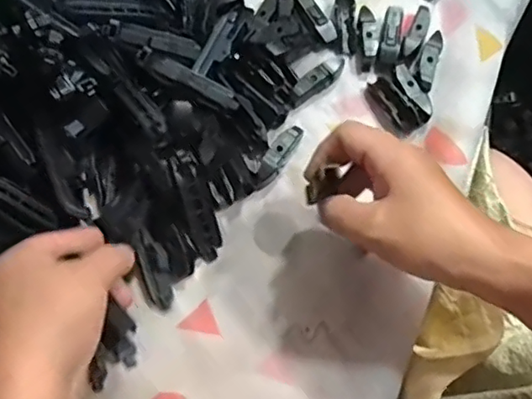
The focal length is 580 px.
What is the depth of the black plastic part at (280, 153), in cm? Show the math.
Opposite edges: (296, 126), (257, 187)
Real span ≈ 5.5 cm
Apparent span = √((296 − 257)² + (187 − 126)²) = 72 px
Distance = focal length × real span / apparent span = 580 × 5.5 / 72 = 44.3 cm
